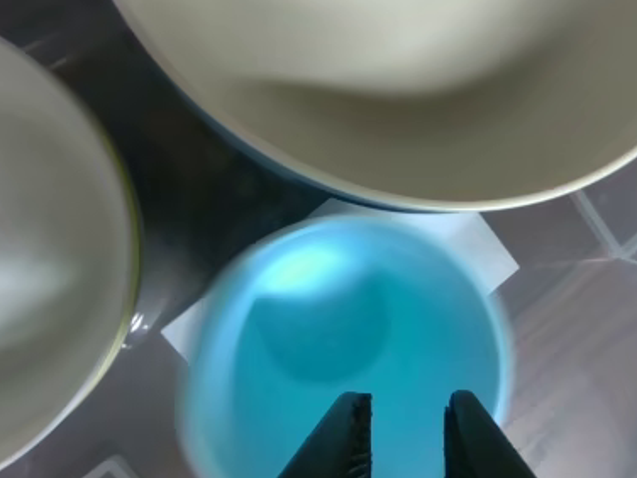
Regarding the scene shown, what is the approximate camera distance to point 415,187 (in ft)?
0.43

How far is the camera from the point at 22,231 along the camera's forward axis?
0.20 m

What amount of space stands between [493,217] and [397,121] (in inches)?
2.57

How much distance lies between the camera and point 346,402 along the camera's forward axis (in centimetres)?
8.9

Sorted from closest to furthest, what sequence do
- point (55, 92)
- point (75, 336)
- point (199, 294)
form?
1. point (55, 92)
2. point (75, 336)
3. point (199, 294)

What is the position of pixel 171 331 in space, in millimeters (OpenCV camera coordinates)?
(-53, 34, 214)

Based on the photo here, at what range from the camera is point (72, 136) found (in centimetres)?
15.1

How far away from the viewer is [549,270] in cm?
22.7

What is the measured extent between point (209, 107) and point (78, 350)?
3.39 inches

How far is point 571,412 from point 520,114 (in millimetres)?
138

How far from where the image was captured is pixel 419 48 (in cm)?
19.6

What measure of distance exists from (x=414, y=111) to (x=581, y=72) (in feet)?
0.19

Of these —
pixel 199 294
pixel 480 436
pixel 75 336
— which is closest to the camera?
pixel 480 436

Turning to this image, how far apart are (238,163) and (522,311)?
0.432 ft

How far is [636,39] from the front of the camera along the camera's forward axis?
0.500 feet

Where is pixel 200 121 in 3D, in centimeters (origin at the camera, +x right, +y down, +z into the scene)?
(-4.3, -4.4, 21.3)

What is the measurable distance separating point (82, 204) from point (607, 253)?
0.691 ft

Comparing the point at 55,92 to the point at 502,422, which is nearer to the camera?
the point at 55,92

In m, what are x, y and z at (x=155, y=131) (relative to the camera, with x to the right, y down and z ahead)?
(-0.059, -0.040, 0.211)

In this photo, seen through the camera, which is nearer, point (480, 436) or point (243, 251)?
point (480, 436)

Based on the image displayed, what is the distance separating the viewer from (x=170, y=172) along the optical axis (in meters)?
0.21

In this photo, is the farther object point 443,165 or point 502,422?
point 502,422

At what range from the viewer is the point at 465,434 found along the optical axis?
0.242ft
